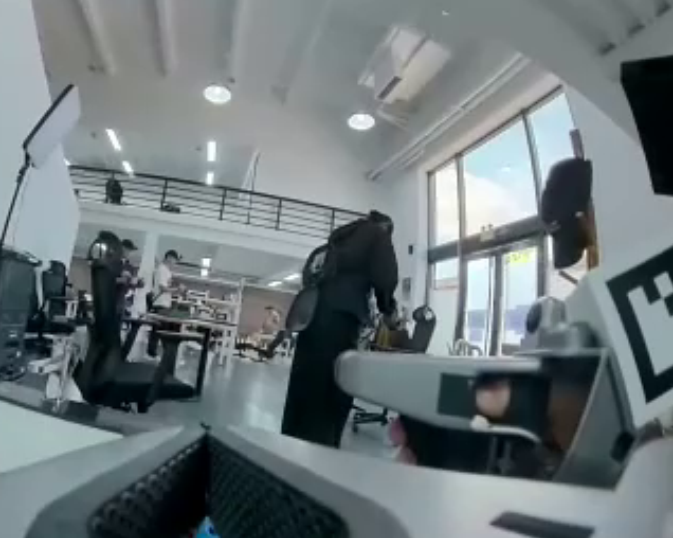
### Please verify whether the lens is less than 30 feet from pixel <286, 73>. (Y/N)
Y

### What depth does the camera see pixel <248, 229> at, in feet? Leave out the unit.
20.3

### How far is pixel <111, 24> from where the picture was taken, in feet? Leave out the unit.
13.5

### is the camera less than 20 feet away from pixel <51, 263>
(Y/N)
Y

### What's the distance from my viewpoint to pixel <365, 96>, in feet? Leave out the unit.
20.8

